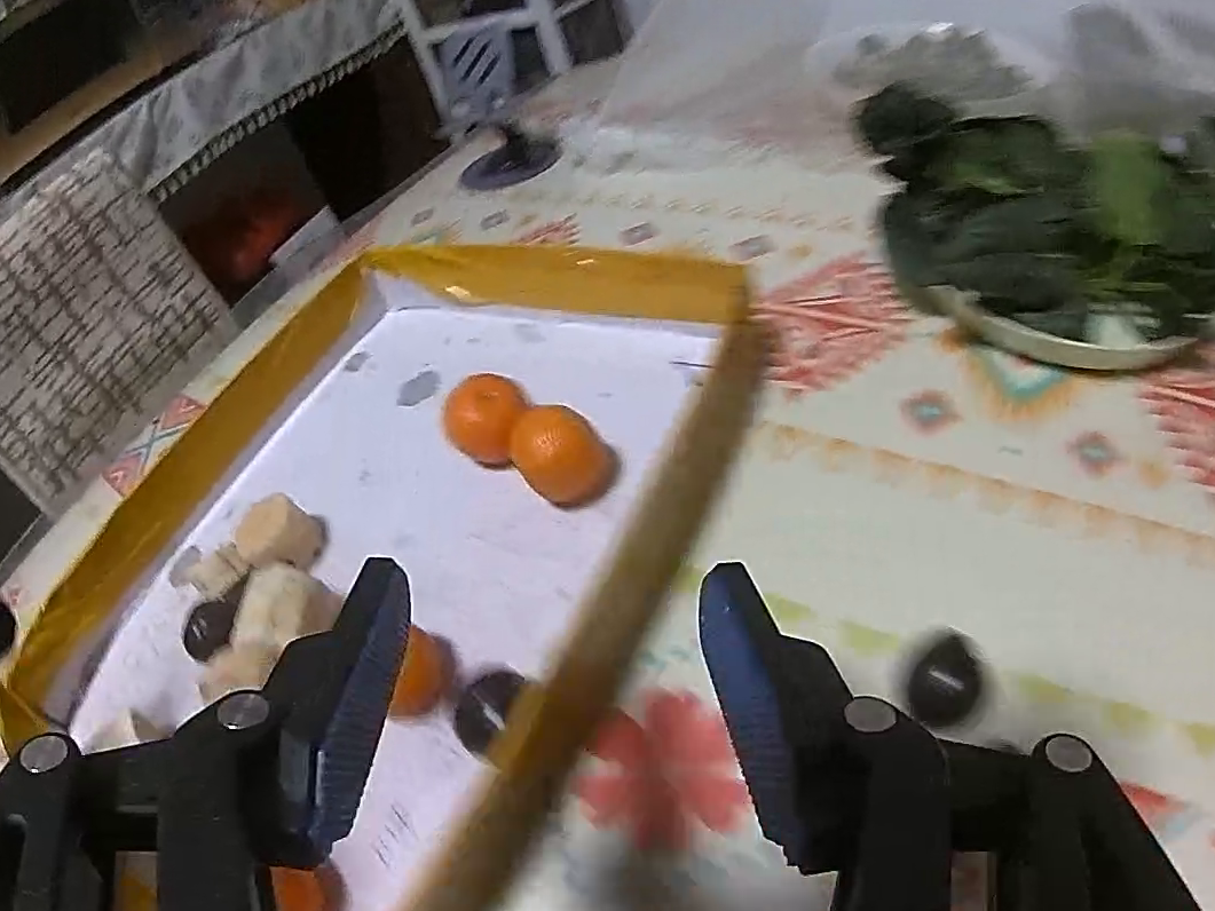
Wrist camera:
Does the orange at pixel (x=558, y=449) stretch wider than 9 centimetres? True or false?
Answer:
False
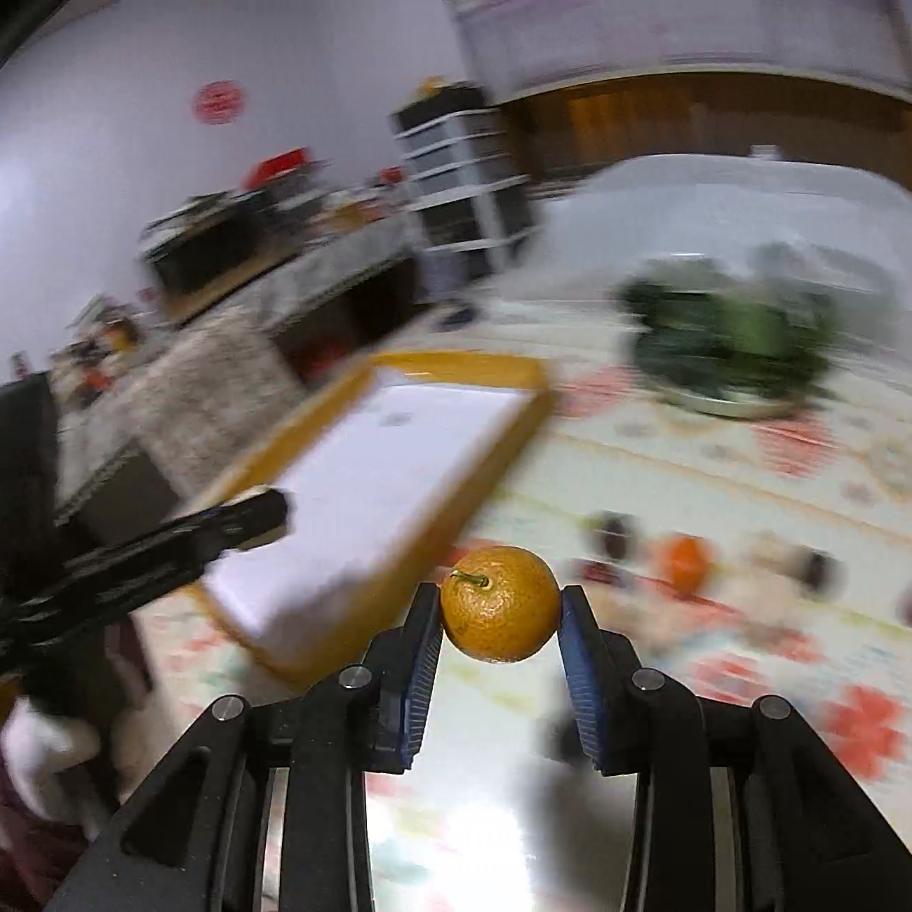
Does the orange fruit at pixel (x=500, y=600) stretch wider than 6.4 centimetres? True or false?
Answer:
False
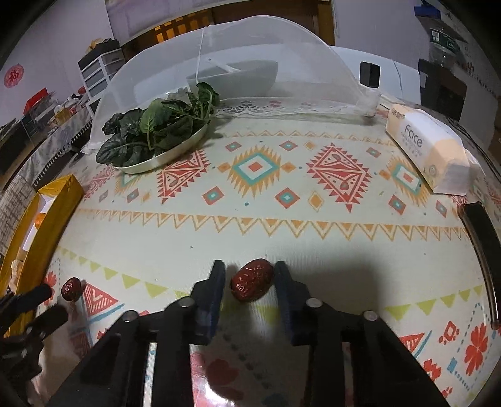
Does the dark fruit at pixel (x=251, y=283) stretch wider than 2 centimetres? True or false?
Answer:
True
